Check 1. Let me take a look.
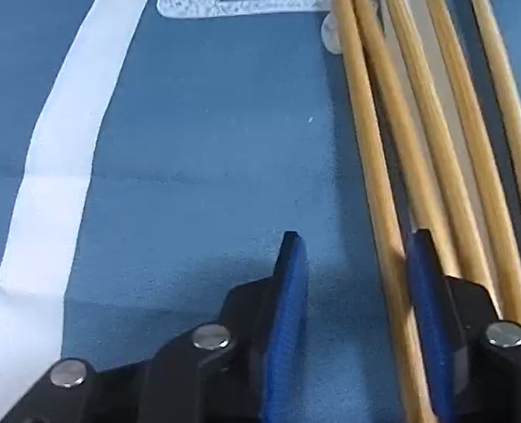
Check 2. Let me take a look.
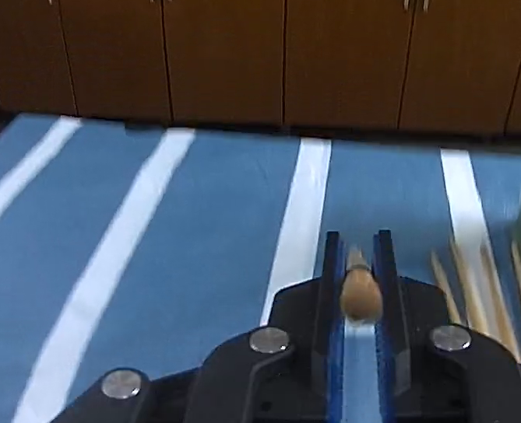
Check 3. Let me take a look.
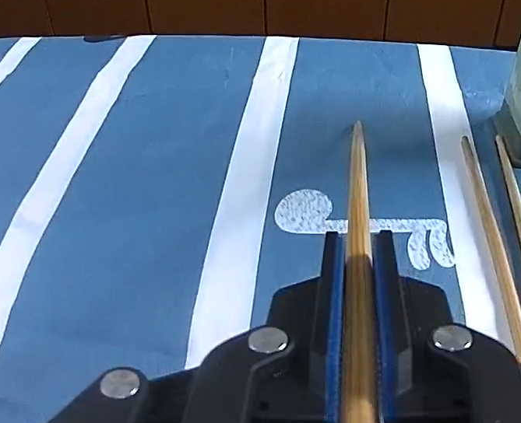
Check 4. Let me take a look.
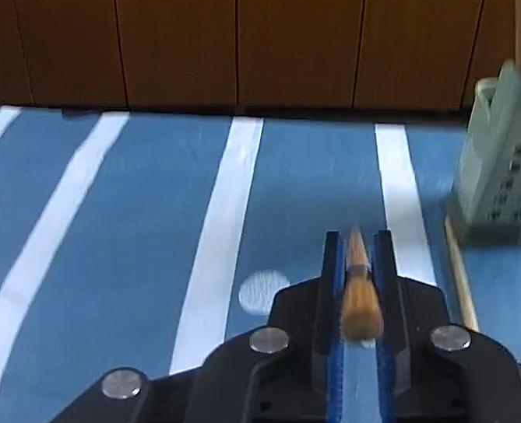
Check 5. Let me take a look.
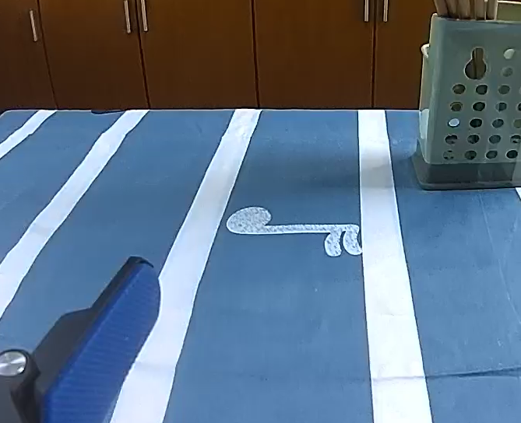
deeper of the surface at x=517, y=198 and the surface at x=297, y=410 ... The surface at x=517, y=198.
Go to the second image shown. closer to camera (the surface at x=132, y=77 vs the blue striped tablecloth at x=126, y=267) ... The blue striped tablecloth at x=126, y=267.
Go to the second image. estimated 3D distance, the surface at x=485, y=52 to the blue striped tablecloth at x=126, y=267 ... 1.370 m.
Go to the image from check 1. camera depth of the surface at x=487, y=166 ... 0.143 m.
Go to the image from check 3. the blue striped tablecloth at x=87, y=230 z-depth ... 0.276 m.
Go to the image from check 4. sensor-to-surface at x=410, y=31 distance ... 1.362 m.
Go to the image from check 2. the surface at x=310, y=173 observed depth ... 0.418 m.
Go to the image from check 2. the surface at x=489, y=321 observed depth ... 0.289 m.
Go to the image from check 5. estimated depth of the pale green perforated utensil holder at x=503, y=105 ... 0.327 m.
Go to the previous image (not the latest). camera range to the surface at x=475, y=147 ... 0.297 m.
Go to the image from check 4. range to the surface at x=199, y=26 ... 1.391 m.
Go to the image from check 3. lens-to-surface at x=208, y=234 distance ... 0.271 m.
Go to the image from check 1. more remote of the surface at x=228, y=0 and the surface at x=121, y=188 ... The surface at x=228, y=0.
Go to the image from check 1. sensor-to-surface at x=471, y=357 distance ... 0.074 m.
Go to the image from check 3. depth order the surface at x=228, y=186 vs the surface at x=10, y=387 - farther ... The surface at x=228, y=186.
